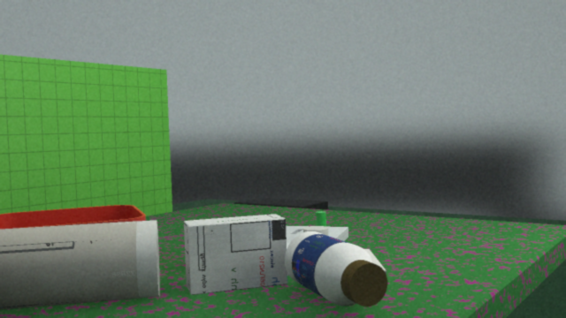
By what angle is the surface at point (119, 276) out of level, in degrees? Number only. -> 78
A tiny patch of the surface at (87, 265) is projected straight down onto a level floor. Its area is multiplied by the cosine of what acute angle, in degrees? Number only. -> 82
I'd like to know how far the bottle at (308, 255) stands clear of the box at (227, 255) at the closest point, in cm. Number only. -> 1.0
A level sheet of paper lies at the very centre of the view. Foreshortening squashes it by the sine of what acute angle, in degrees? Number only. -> 3
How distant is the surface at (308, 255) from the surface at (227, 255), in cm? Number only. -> 7.3
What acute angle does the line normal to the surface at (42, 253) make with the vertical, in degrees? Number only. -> 61
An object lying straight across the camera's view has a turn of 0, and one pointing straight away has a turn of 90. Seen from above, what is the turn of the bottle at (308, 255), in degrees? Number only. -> 68
